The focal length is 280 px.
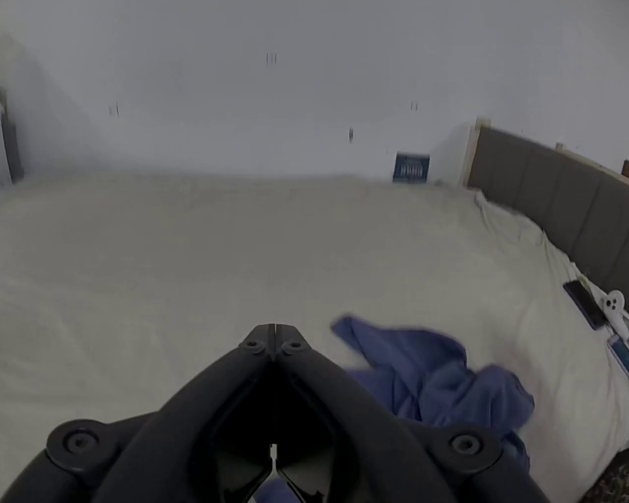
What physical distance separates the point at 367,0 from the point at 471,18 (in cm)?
52.3

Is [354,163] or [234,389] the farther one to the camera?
[354,163]

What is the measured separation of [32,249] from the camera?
1.360 ft

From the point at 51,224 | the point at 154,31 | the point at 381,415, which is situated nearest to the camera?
the point at 381,415

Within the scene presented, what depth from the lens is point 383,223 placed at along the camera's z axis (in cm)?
76.4

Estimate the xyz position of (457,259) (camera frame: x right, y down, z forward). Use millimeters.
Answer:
(350, 30, 641)

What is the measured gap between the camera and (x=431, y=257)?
0.64m

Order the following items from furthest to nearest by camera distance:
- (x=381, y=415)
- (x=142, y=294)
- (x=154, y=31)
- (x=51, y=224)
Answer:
(x=154, y=31), (x=51, y=224), (x=142, y=294), (x=381, y=415)

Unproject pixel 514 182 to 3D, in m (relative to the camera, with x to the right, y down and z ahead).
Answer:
(0.761, -0.219, 0.877)

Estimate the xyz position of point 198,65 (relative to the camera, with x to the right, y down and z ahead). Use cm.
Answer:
(-41.5, -67.6, 80.8)

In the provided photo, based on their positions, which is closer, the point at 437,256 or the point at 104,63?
the point at 437,256

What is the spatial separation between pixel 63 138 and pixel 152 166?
476 millimetres

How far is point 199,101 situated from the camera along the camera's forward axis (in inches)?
34.77

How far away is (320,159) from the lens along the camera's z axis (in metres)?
1.09

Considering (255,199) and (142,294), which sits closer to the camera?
(142,294)

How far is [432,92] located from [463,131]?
9.95 inches

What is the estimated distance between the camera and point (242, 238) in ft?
2.01

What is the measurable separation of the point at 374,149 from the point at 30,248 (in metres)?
1.22

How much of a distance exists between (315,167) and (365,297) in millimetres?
741

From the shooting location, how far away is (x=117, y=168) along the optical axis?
0.95 m

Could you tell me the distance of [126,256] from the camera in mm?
482

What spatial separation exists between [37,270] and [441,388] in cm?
73.5

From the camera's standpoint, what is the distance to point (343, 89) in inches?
37.65
